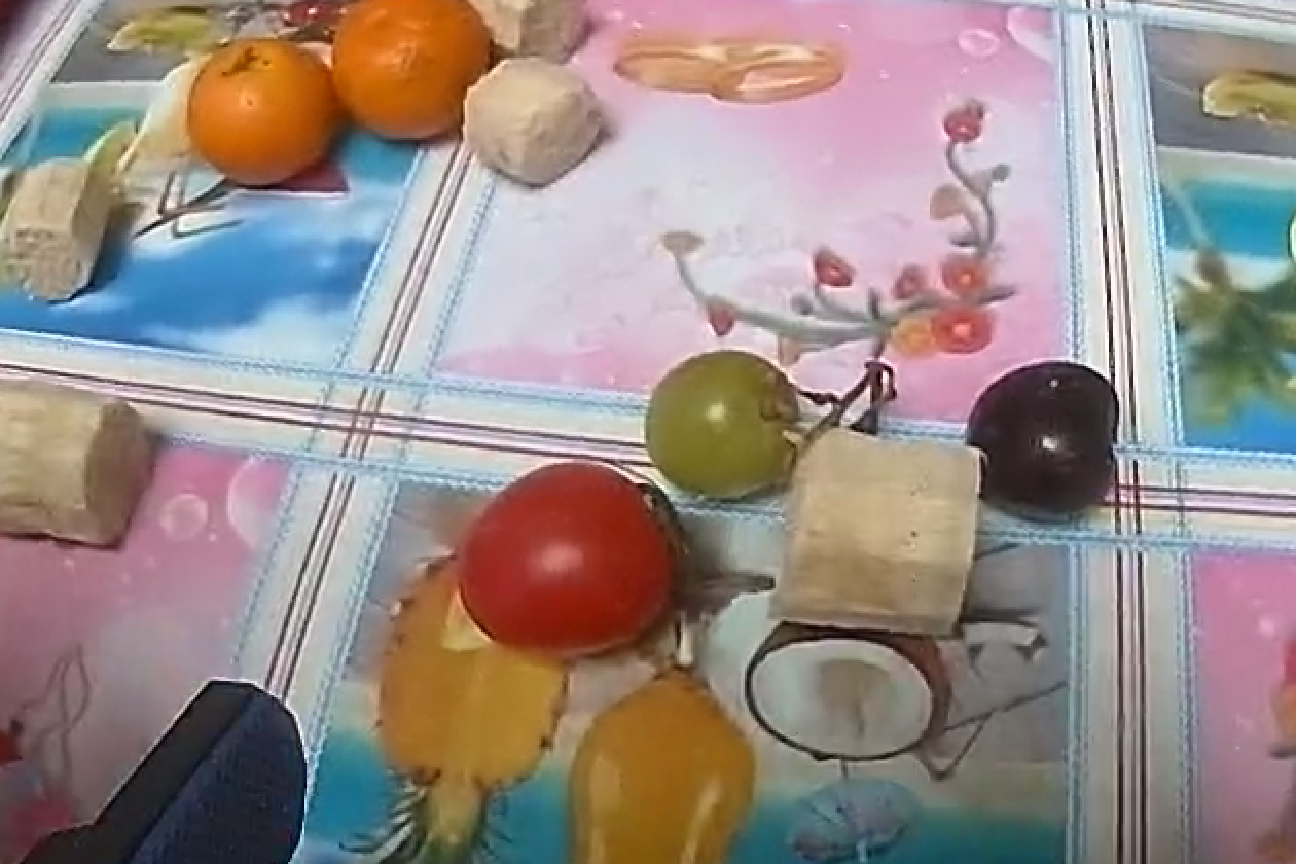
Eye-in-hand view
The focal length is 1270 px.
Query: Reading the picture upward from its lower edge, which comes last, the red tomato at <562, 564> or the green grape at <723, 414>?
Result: the green grape
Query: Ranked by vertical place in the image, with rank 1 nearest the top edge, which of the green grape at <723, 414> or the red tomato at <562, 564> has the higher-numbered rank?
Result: the red tomato
